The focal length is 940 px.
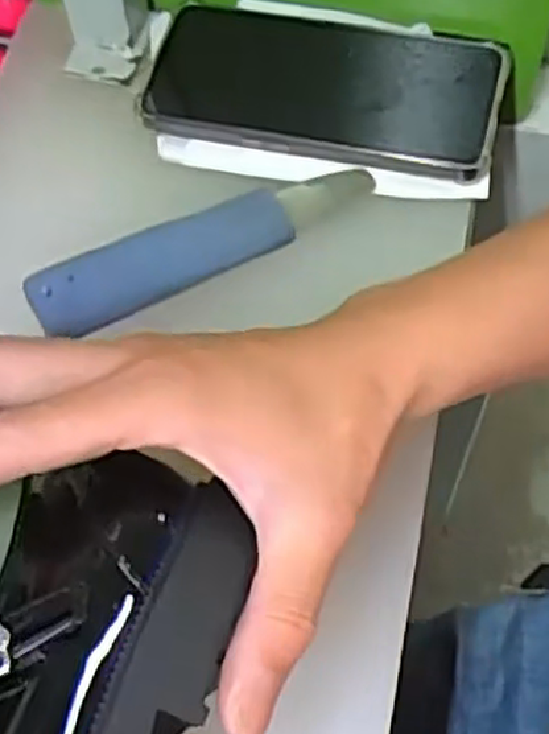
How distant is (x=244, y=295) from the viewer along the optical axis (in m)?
0.413

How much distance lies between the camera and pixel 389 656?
1.110ft

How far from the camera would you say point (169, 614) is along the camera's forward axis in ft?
0.895

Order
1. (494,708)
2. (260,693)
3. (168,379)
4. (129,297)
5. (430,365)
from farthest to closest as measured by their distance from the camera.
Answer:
(494,708) → (129,297) → (430,365) → (168,379) → (260,693)

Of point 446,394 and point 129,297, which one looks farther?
point 129,297

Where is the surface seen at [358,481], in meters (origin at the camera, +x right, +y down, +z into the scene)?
(0.027, 0.036, 0.297)

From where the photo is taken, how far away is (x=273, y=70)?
0.507 metres

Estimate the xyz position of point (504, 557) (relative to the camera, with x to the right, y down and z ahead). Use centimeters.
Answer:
(26.9, 22.3, 107.4)

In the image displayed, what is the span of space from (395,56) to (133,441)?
0.281 meters

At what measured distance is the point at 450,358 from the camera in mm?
330

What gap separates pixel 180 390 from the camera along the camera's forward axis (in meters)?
0.287

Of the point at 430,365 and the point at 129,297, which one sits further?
the point at 129,297

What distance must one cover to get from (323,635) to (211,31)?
310mm

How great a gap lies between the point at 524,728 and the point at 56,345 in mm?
316

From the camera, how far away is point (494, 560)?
1.073 meters

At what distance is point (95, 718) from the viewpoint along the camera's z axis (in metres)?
0.257

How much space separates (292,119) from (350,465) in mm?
291

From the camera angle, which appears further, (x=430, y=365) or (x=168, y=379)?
(x=430, y=365)

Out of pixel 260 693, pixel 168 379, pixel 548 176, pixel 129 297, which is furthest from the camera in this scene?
pixel 548 176

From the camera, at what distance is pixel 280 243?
414 mm

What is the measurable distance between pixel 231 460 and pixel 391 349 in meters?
0.070

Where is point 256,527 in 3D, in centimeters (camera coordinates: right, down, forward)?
(-0.5, 4.9, 28.7)

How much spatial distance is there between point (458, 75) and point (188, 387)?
270 mm
